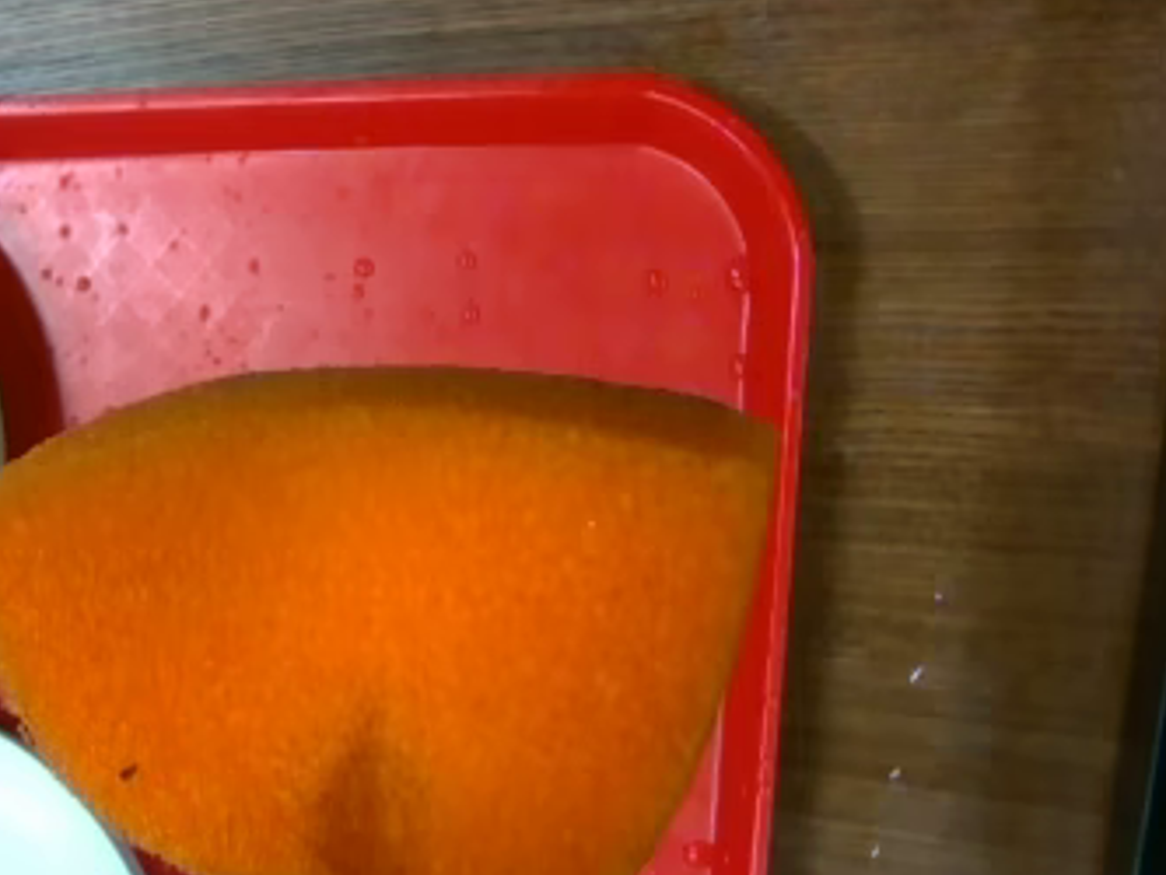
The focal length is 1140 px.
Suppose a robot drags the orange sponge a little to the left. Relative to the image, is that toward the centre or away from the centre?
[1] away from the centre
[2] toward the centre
[1]
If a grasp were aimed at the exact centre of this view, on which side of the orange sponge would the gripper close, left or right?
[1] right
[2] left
[1]
